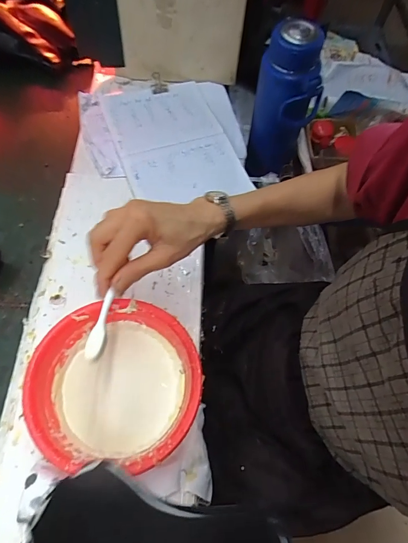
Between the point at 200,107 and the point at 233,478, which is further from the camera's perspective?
the point at 200,107

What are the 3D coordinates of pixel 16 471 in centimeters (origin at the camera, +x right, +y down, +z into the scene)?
(-22.1, 23.7, 40.4)

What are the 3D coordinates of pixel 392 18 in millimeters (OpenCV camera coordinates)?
(564, -757, 1023)

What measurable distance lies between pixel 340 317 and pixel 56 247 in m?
0.423

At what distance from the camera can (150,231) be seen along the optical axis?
340mm

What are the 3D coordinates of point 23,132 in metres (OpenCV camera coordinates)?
(-0.362, -0.279, 0.685)

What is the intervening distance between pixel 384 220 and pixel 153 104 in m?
0.531

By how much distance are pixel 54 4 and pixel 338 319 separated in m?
0.908

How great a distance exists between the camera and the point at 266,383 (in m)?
0.490

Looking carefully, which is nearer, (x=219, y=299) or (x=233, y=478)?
(x=233, y=478)

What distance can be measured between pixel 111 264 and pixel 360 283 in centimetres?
23.4

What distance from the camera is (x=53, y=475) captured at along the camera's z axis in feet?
1.218

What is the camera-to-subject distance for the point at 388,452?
25.8 cm

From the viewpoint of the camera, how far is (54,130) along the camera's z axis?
67.8 centimetres

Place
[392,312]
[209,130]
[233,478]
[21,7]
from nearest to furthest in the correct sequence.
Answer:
[392,312] → [233,478] → [209,130] → [21,7]

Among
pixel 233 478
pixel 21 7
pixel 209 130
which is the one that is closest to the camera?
pixel 233 478

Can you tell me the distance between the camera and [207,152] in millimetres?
630

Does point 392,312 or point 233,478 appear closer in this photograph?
point 392,312

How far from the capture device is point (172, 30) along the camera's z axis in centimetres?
62.9

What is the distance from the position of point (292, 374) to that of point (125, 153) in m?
0.467

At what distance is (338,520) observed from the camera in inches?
17.59

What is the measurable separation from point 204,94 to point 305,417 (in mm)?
626

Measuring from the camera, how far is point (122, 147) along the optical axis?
2.043ft
